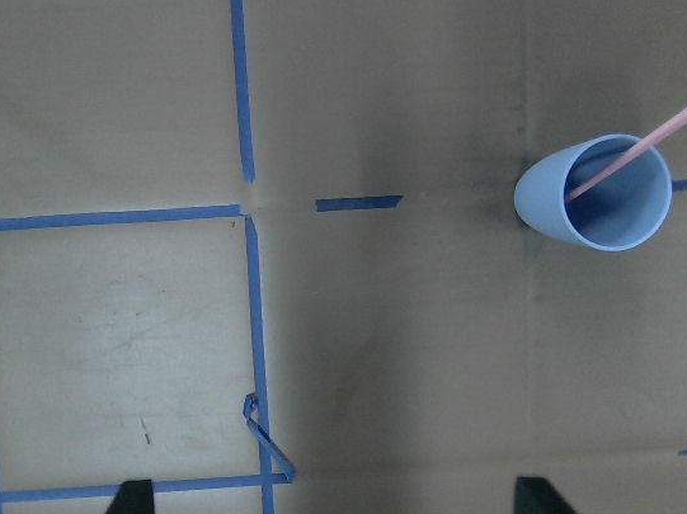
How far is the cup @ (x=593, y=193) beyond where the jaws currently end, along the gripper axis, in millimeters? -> around 327 mm
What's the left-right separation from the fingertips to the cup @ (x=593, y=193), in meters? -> right by 0.233 m
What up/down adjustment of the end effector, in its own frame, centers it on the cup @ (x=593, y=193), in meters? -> up by 0.089 m
